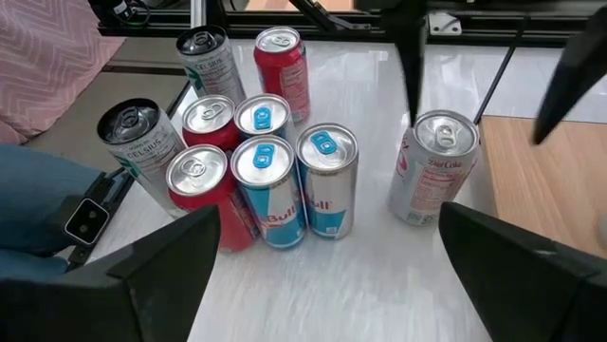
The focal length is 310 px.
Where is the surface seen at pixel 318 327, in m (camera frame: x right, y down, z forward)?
(0.017, 0.152, 0.296)

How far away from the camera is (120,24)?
0.63 m

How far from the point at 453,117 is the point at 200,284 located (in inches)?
9.48

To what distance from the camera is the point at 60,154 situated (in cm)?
161.2

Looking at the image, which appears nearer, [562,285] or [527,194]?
[562,285]

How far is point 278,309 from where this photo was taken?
1.014 feet

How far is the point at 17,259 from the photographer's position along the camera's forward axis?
1.688ft

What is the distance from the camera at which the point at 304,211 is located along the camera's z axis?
31.7 cm

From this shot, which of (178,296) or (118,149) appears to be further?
(118,149)

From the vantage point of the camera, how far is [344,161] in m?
0.24

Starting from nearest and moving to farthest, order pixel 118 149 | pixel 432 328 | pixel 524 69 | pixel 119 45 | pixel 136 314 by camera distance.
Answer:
pixel 136 314
pixel 118 149
pixel 432 328
pixel 524 69
pixel 119 45

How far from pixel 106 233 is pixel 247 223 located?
20.1 centimetres

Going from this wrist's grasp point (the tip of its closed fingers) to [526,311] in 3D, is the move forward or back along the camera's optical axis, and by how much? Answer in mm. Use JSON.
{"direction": "back", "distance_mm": 38}

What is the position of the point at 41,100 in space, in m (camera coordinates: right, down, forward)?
(-1.475, -0.399, 1.727)

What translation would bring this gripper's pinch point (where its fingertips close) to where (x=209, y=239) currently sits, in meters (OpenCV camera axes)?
(-0.039, 0.003, -0.015)

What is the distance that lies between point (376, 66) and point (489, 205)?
28.8cm

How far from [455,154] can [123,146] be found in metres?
0.27

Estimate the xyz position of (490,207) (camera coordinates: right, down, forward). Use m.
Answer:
(0.218, 0.042, 0.347)

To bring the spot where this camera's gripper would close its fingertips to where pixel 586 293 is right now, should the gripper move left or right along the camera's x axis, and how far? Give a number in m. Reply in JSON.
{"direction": "right", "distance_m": 0.044}

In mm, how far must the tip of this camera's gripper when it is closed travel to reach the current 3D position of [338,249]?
241

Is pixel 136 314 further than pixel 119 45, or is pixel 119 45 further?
pixel 119 45

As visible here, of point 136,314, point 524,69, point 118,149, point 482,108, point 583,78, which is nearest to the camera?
point 136,314

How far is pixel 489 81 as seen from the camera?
46.8 cm

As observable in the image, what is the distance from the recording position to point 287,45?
35.8cm

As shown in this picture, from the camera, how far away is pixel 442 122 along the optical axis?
10.11 inches

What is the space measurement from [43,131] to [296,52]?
1.99 metres

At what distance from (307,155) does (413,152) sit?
0.296 ft
